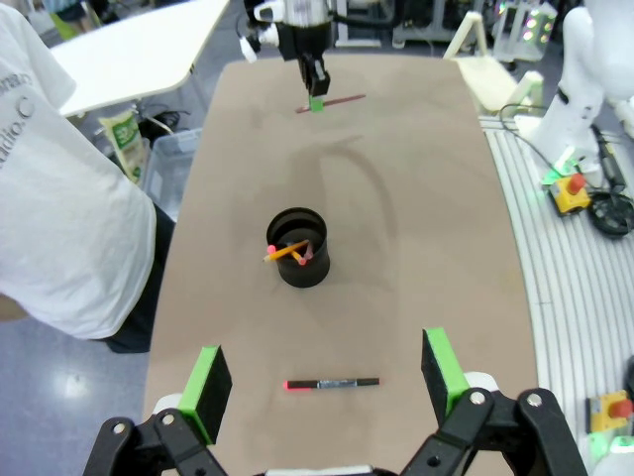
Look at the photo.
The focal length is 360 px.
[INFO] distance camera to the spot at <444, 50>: 225.1 cm.
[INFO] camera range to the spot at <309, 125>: 70.8 cm.
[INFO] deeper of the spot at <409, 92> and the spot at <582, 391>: The spot at <409, 92>.
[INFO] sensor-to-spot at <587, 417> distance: 51.4 cm.
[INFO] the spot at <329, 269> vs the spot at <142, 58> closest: The spot at <329, 269>.
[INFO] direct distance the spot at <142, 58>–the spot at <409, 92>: 82.1 cm.
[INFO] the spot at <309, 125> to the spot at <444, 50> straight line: 216.0 cm.
